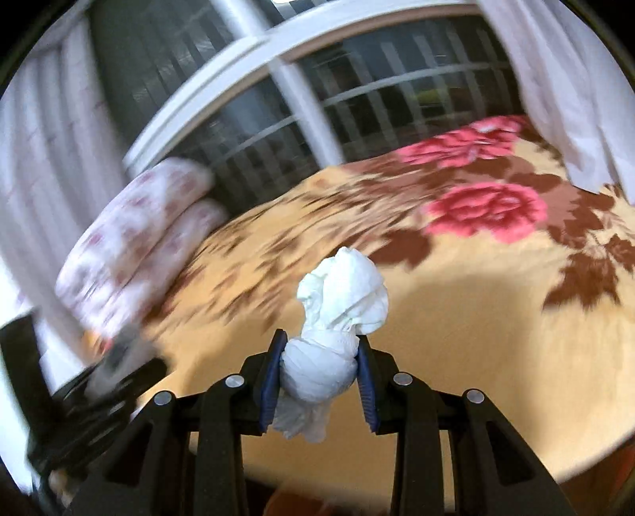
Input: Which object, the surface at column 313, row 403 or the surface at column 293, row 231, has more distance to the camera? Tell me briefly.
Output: Farther: the surface at column 293, row 231
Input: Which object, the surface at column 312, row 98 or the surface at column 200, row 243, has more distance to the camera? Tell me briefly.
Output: Farther: the surface at column 200, row 243
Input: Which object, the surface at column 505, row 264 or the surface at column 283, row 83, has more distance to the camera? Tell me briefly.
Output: Farther: the surface at column 283, row 83
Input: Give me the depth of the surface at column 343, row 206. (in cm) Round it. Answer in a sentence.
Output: It's roughly 49 cm from the lens.
